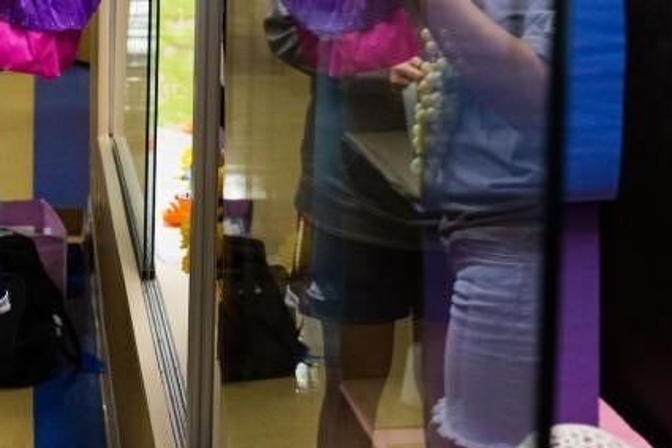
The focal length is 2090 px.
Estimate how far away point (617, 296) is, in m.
2.362
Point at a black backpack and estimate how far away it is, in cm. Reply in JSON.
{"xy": [21, 326], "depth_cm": 370.2}
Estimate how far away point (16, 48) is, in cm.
238.5
